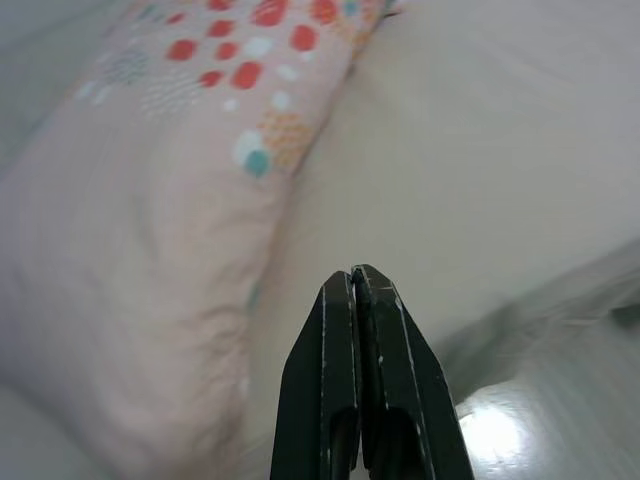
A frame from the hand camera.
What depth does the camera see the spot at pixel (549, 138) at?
Around 42.4 cm
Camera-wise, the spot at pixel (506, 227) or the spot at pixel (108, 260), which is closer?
The spot at pixel (108, 260)
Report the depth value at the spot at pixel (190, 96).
Around 37.2 cm
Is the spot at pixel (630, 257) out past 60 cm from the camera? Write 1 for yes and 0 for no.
0
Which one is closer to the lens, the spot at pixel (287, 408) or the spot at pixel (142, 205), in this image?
The spot at pixel (287, 408)
